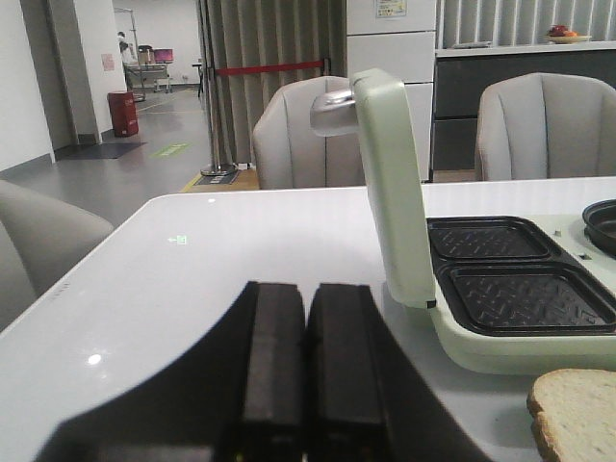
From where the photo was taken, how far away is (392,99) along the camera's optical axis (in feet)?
1.010

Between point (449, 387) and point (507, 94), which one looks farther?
point (507, 94)

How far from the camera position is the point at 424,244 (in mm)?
328

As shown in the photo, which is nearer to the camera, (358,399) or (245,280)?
(358,399)

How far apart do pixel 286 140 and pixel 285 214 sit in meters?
0.842

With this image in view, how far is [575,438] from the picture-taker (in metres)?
0.282

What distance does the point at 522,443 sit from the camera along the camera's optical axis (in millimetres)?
331

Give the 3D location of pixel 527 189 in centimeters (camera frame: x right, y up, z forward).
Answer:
(39.6, 3.7, 85.9)

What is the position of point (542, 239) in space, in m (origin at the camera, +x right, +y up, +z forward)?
(0.251, -0.032, 0.512)

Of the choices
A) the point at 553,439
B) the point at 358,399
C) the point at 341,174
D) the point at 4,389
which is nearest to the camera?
the point at 358,399

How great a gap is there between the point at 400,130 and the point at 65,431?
271mm

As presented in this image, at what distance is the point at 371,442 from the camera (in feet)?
0.231

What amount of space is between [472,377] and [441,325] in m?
0.060

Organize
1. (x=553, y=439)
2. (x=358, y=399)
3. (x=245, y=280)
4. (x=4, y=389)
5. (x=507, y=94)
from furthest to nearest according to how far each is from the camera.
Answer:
(x=507, y=94)
(x=245, y=280)
(x=4, y=389)
(x=553, y=439)
(x=358, y=399)

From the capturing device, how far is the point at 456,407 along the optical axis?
0.365m

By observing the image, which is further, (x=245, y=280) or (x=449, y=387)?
(x=245, y=280)

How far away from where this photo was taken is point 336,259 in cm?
62.5

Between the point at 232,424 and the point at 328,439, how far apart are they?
1.4 centimetres

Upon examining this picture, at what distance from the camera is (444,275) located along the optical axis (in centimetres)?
44.9

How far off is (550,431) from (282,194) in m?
0.665

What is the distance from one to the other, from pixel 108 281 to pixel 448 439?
59.7 centimetres

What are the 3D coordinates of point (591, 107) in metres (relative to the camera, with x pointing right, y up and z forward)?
(0.782, 0.283, 1.318)

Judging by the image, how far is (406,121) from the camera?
1.002 feet
